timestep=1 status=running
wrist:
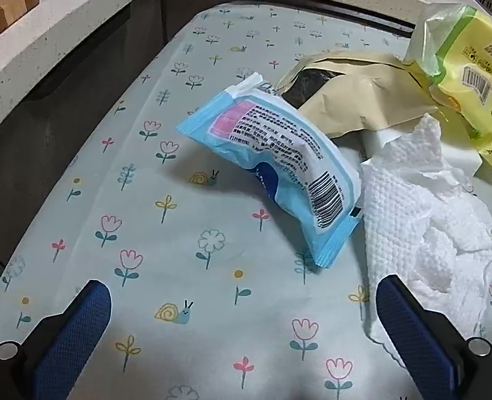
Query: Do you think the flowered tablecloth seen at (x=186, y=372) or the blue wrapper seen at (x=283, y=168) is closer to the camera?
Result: the flowered tablecloth
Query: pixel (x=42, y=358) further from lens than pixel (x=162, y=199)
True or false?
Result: false
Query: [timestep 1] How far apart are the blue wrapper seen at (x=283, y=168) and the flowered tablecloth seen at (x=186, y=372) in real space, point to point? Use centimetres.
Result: about 12.5 centimeters
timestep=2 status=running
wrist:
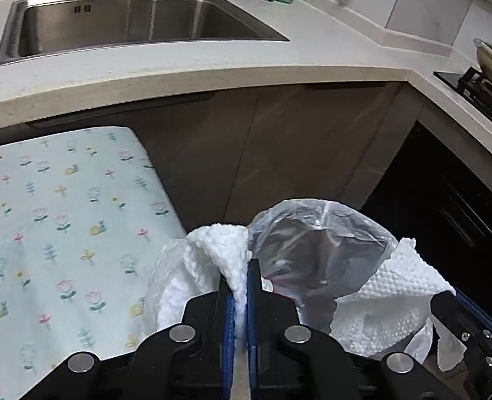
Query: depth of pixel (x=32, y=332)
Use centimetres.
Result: about 22.5 centimeters
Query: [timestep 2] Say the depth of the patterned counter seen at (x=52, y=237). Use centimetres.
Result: about 29.3 centimeters
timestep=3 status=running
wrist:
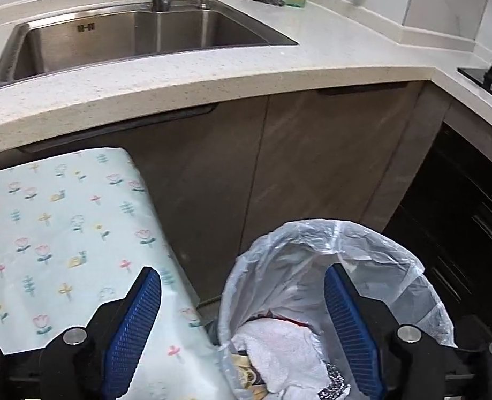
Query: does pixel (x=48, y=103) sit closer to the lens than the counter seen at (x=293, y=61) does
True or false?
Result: true
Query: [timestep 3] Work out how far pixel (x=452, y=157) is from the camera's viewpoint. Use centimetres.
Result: about 75.4 centimeters
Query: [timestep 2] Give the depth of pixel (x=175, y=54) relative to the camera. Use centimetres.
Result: about 47.7 centimeters
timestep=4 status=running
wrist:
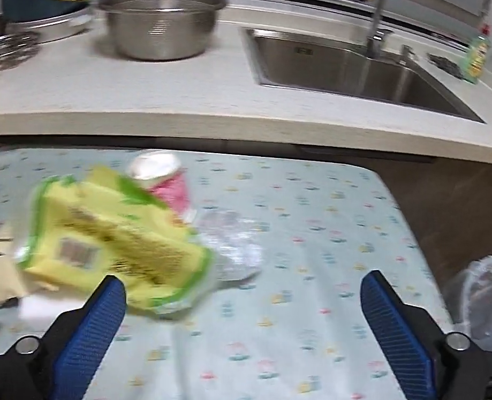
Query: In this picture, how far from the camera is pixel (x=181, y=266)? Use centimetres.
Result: about 25.3 centimeters
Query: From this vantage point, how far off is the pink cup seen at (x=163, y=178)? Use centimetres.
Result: about 32.8 centimeters
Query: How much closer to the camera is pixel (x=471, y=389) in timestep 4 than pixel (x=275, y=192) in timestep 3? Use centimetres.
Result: 68.4 centimeters
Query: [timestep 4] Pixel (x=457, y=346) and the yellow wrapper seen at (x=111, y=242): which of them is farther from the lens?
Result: the yellow wrapper seen at (x=111, y=242)
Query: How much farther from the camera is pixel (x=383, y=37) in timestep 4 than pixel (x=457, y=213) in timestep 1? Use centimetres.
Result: 63.2 centimeters
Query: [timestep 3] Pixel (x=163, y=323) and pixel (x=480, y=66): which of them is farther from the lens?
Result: pixel (x=480, y=66)
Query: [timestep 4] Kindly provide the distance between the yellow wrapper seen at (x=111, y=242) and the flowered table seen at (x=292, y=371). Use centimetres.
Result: about 19.5 centimeters
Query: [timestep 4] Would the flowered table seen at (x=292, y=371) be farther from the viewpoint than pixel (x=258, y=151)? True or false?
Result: false
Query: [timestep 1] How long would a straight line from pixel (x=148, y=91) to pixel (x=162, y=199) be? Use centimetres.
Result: about 13.0 centimeters
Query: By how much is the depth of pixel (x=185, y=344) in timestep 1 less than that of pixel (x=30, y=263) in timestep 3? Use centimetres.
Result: 10.9 centimeters
